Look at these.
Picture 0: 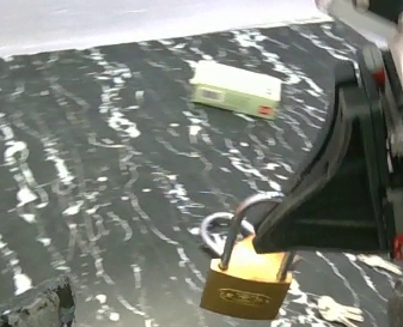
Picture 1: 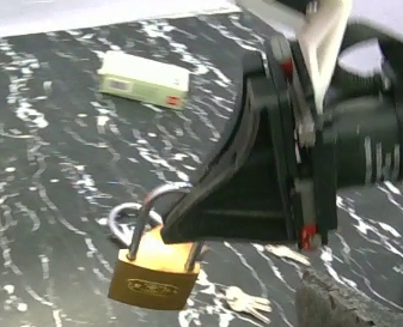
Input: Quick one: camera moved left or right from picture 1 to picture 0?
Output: left
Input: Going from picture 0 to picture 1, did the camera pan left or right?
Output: right
